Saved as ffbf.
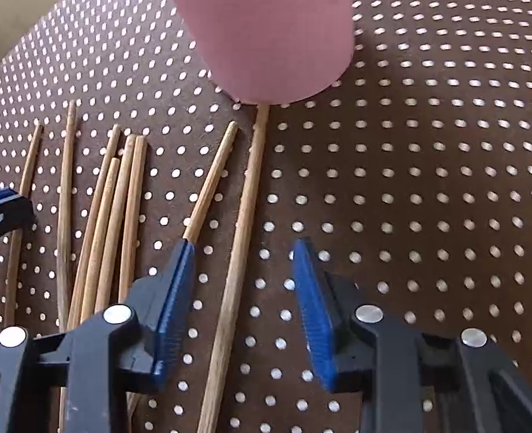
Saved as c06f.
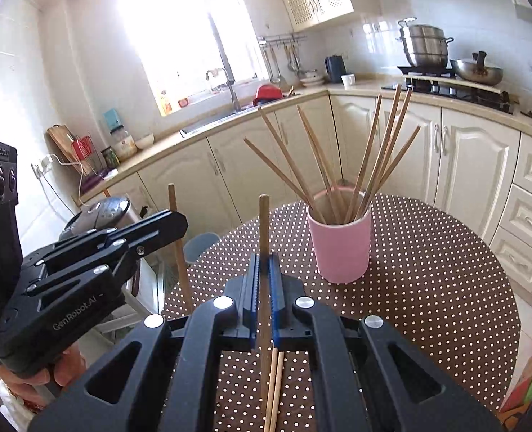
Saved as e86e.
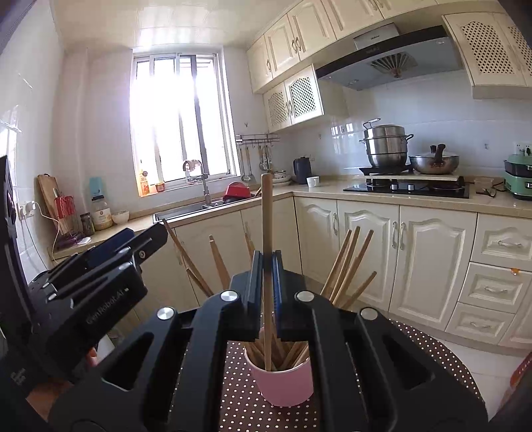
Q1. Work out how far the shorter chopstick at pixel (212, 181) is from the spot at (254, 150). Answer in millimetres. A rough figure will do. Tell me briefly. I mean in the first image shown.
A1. ~21 mm

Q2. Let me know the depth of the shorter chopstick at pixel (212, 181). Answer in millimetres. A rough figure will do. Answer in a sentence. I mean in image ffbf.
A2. The camera is 140 mm from the shorter chopstick at pixel (212, 181).

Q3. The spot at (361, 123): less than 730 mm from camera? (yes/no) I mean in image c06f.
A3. No

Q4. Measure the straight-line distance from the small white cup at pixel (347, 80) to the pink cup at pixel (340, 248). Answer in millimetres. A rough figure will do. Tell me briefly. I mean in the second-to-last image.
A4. Somewhere around 1290 mm.

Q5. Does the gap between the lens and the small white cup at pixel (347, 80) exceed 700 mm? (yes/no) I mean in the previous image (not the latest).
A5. Yes

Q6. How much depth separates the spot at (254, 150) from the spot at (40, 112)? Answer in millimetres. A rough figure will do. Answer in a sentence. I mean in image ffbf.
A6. I'd say 40 mm.

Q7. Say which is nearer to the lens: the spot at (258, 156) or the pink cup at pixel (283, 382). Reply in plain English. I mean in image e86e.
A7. The pink cup at pixel (283, 382), by the look of it.

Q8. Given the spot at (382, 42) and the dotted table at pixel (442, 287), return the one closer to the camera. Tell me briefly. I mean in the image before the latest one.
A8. the dotted table at pixel (442, 287)

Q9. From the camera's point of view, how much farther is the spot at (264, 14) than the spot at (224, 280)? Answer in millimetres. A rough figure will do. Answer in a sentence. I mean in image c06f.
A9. Depth difference is 911 mm.

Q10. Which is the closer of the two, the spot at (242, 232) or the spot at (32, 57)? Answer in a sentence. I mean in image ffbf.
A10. The spot at (242, 232) is closer to the camera.

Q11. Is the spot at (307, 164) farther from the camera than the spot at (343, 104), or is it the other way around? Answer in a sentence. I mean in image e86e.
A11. My answer is the spot at (307, 164).

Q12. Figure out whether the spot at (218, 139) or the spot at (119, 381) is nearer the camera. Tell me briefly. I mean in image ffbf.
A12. Closer: the spot at (119, 381)

